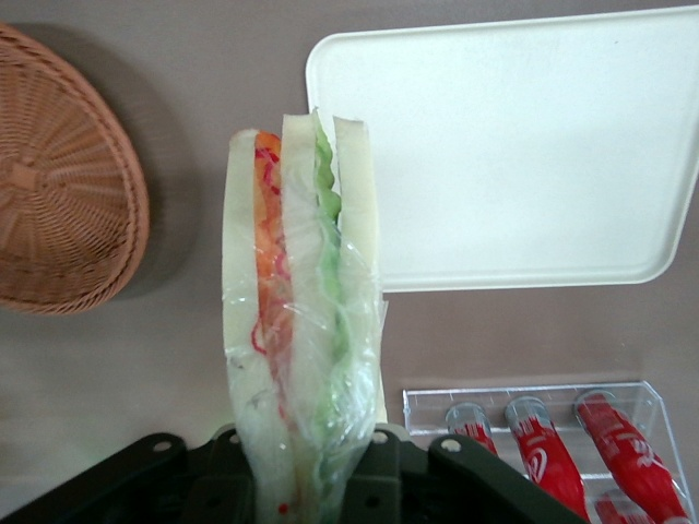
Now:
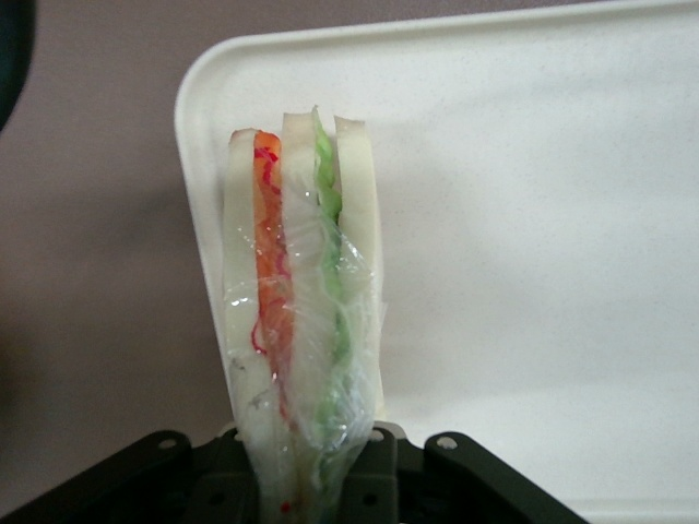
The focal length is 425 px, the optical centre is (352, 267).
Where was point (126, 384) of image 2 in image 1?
hidden
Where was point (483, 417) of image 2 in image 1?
[442, 223]
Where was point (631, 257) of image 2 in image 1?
[510, 138]
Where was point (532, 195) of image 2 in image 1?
[464, 108]
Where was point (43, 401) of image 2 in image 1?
[217, 217]
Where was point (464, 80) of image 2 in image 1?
[434, 53]
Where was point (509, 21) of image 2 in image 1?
[453, 27]
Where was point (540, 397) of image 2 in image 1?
[469, 212]
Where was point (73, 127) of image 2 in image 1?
[252, 71]
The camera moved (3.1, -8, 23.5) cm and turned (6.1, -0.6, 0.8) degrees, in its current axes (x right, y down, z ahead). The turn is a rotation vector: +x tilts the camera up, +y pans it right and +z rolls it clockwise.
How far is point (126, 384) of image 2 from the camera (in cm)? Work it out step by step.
In image 1: hidden, so can't triangulate
Depth ~ 23.5 cm
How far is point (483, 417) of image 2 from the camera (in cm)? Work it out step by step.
In image 1: (442, 223)
Lens distortion: small
Without the rotation = (442, 223) rotated by (-6.1, 0.6, -0.8) degrees = (446, 267)
Shift in y = 267 - 417 = -150 px
Pixels from centre = 267 - 267 = 0 px
Depth = (focal length * move down - pixels from centre * move ahead) / shift = (425 * (-8) - 0 * 23.5) / (-150) = (-3400 - 0) / (-150) = -3400 / (-150) = 22.7 cm
